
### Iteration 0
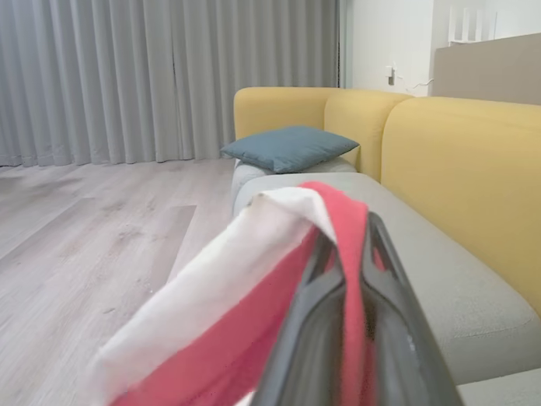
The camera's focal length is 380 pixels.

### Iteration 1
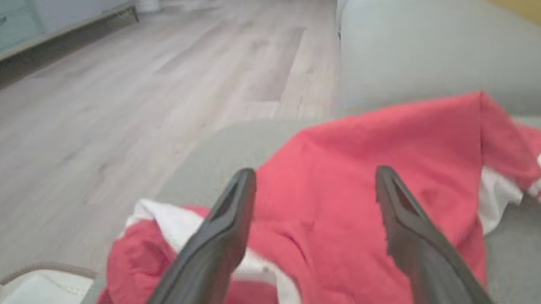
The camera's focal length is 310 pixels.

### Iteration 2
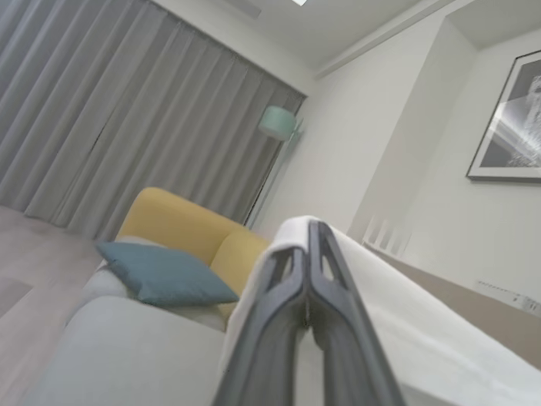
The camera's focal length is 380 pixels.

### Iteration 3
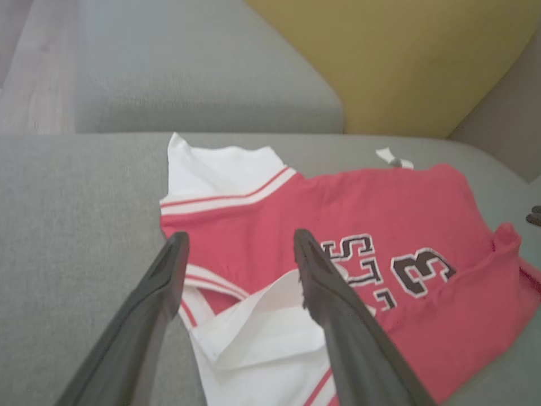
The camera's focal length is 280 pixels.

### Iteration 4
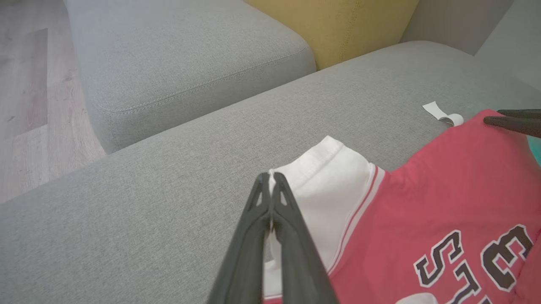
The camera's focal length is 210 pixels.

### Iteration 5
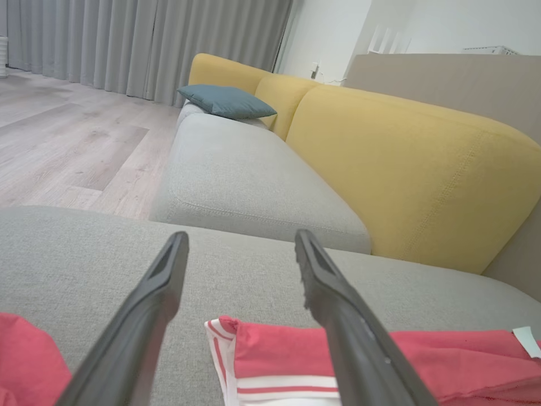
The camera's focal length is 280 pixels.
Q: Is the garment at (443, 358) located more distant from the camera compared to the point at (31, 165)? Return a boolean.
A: False
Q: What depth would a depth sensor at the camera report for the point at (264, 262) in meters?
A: Roughly 0.40 meters from the viewpoint.
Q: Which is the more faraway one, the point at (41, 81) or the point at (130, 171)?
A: Farther: the point at (41, 81)
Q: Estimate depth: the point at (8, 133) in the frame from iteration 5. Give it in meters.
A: It's roughly 1.32 meters from the lens.
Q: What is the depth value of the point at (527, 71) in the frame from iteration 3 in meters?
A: Somewhere near 0.68 meters.
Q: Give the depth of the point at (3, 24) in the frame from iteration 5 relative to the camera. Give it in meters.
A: Estimated at 2.54 meters.
